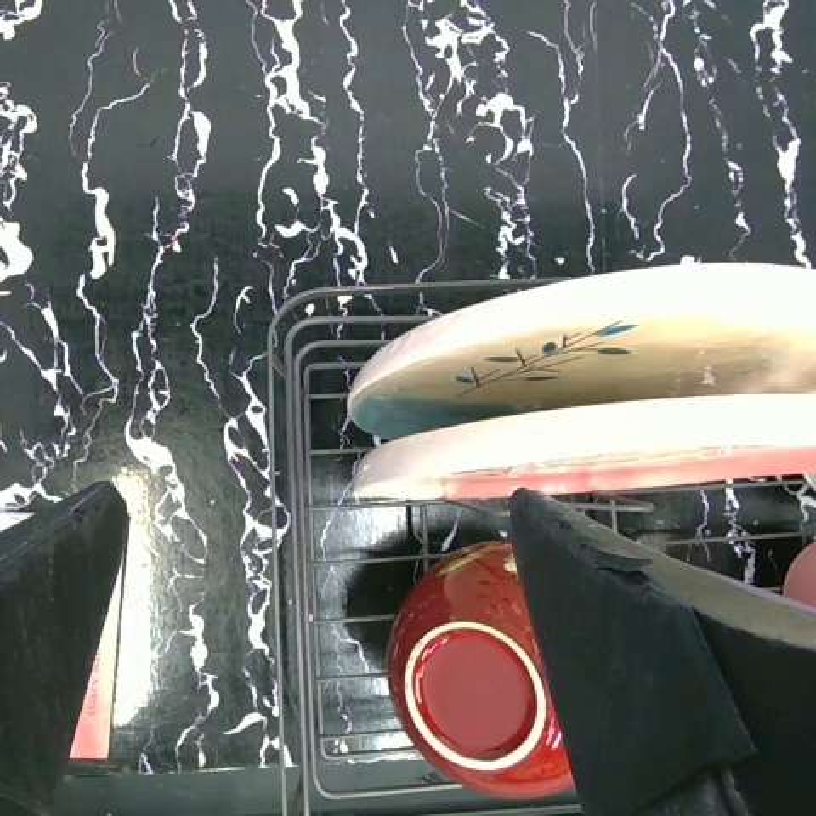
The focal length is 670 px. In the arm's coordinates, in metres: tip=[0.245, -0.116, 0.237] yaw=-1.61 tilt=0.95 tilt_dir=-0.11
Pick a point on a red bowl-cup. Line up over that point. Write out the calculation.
Red bowl-cup: pixel (471, 689)
Going straight down, the gripper lands at: (284, 482)
Offset right in the picture ≈ 0.074 m
Offset up in the picture ≈ -0.082 m
Picture right, in the arm's axes = (cos(yaw), sin(yaw)) = (cos(-1.61), sin(-1.61)) = (-0.039, -0.999)
Picture up, in the arm's axes = (-sin(yaw), cos(yaw)) = (0.999, -0.039)
Move = offset right × picture right + offset up × picture up = 0.074 × (-0.039, -0.999) + (-0.082) × (0.999, -0.039) = (-0.085, -0.071) m
Target = tip + move = (0.245, -0.116) + (-0.085, -0.071) = (0.160, -0.187) m
Length of the move = √((-0.085)² + (-0.071)²) = 0.111 m
Lined up before the move (within 0.02 m)? 0.111 ≥ 0.02, so no
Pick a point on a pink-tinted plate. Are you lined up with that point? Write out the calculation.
Pink-tinted plate: pixel (616, 446)
Going straight down, the gripper lands at: (284, 482)
Offset right in the picture ≈ 0.086 m
Offset up in the picture ≈ 0.014 m
Picture right, in the arm's axes = (cos(yaw), sin(yaw)) = (cos(-1.61), sin(-1.61)) = (-0.039, -0.999)
Picture up, in the arm's axes = (-sin(yaw), cos(yaw)) = (0.999, -0.039)
Move = offset right × picture right + offset up × picture up = 0.086 × (-0.039, -0.999) + 0.014 × (0.999, -0.039) = (0.011, -0.086) m
Target = tip + move = (0.245, -0.116) + (0.011, -0.086) = (0.256, -0.202) m
Length of the move = √(0.011² + (-0.086)²) = 0.087 m
Lined up (within 0.02 m)? 0.087 ≥ 0.02, so no
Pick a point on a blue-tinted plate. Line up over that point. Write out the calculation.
Blue-tinted plate: pixel (616, 347)
Going straight down, the gripper lands at: (284, 482)
Offset right in the picture ≈ 0.111 m
Offset up in the picture ≈ 0.051 m
Picture right, in the arm's axes = (cos(yaw), sin(yaw)) = (cos(-1.61), sin(-1.61)) = (-0.039, -0.999)
Picture up, in the arm's axes = (-sin(yaw), cos(yaw)) = (0.999, -0.039)
Move = offset right × picture right + offset up × picture up = 0.111 × (-0.039, -0.999) + 0.051 × (0.999, -0.039) = (0.047, -0.113) m
Target = tip + move = (0.245, -0.116) + (0.047, -0.113) = (0.292, -0.229) m
Length of the move = √(0.047² + (-0.113)²) = 0.122 m
Lined up before the move (within 0.02 m)? 0.122 ≥ 0.02, so no
